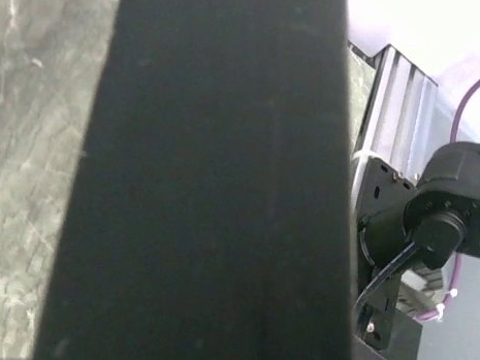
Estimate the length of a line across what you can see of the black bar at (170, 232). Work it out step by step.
Actual span ≈ 4.3 cm
Edges: (62, 232), (351, 234)
Span in the image = √((351 - 62)² + (234 - 232)²) = 289 px
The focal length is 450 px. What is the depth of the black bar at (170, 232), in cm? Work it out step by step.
Distance from the camera = focal length · actual span / span in the image = 450 · 4.3 / 289 = 6.7 cm
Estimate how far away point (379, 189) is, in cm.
47.4
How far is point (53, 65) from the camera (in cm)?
32.8
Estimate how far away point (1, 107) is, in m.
0.30
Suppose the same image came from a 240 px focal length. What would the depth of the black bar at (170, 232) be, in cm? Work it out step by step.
Distance from the camera = focal length · actual span / span in the image = 240 · 4.3 / 289 = 3.6 cm
